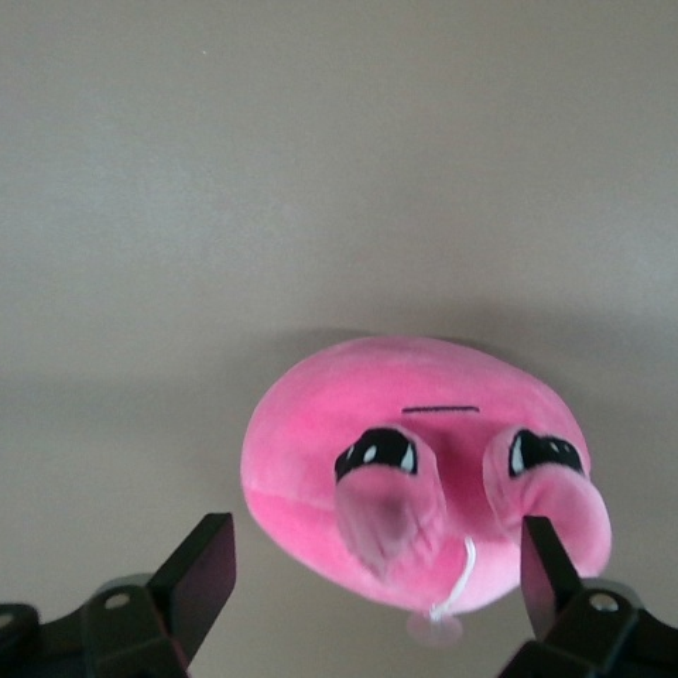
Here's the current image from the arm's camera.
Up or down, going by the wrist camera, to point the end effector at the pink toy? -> up
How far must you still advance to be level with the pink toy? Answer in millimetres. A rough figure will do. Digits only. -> 46
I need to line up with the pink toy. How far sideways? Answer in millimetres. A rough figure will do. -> 6 right
